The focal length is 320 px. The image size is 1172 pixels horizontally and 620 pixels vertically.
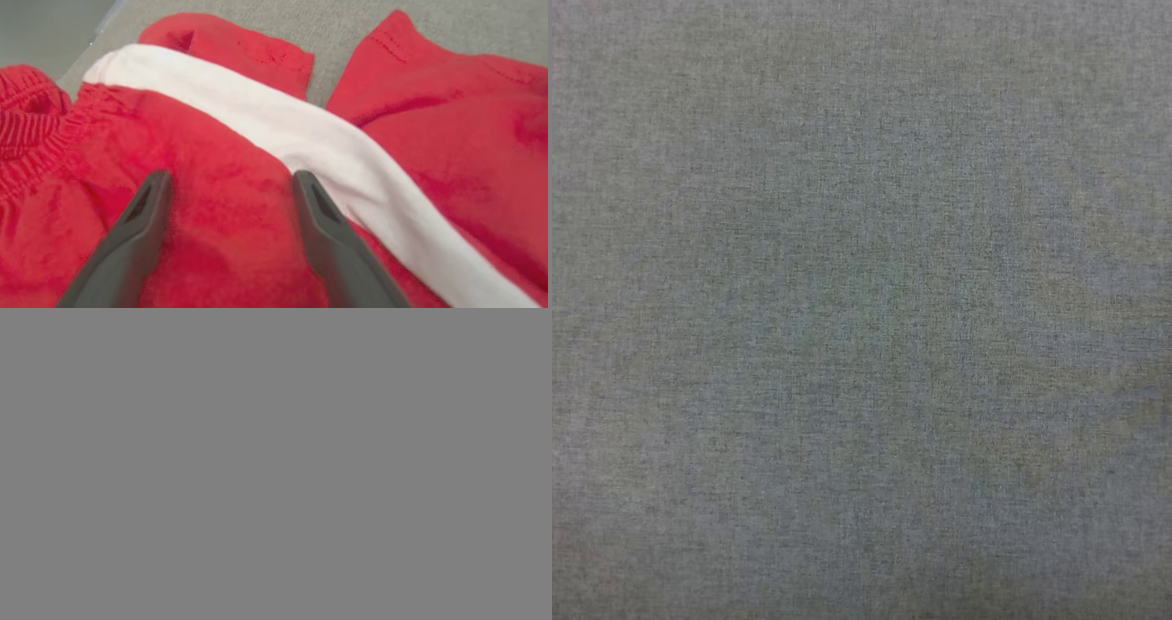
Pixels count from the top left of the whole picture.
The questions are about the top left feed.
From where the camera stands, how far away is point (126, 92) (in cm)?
12.2

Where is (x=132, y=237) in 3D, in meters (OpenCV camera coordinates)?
(-0.034, 0.020, 0.072)

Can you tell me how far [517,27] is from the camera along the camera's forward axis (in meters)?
0.158

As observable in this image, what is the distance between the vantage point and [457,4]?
17.2cm

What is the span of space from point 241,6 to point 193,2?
0.037 metres

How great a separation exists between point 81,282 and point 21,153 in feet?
0.243

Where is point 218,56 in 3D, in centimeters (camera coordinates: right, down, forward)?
(-2.5, -4.4, 14.1)

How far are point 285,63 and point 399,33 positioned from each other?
0.052 meters

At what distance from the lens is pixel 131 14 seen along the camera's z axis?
206 millimetres

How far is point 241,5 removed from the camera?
0.194 m

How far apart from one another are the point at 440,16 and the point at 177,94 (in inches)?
5.41

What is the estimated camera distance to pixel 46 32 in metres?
0.810

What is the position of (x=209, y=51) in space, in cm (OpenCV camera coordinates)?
(-2.9, -4.6, 14.1)

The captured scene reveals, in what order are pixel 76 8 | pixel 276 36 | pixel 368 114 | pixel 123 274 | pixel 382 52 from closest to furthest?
1. pixel 123 274
2. pixel 368 114
3. pixel 382 52
4. pixel 276 36
5. pixel 76 8

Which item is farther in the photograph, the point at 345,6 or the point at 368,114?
the point at 345,6

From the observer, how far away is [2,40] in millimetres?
822

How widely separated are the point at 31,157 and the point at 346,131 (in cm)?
11.2

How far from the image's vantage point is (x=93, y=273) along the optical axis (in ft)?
0.205

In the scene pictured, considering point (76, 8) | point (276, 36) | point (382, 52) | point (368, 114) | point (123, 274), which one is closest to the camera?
point (123, 274)

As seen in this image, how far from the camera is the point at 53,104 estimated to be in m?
0.117

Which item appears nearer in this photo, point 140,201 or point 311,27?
point 140,201

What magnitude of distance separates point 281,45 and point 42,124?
0.361 ft

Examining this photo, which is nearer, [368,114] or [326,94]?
[368,114]
